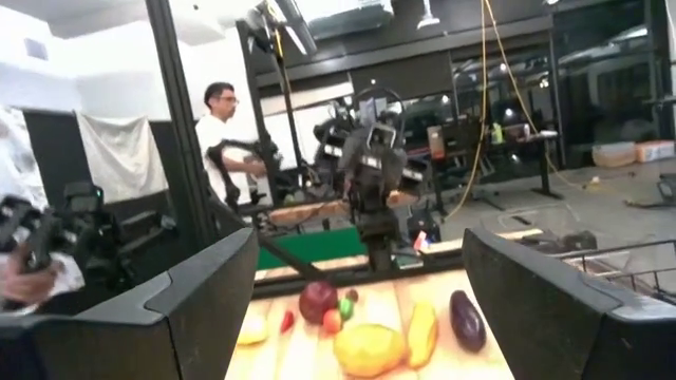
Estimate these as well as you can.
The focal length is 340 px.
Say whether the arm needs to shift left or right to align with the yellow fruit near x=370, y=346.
Right.

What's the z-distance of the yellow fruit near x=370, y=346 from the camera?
~17.0 inches.

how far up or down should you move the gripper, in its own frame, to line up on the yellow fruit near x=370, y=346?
Down 11.2 inches.

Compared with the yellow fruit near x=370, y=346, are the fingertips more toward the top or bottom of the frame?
Top.

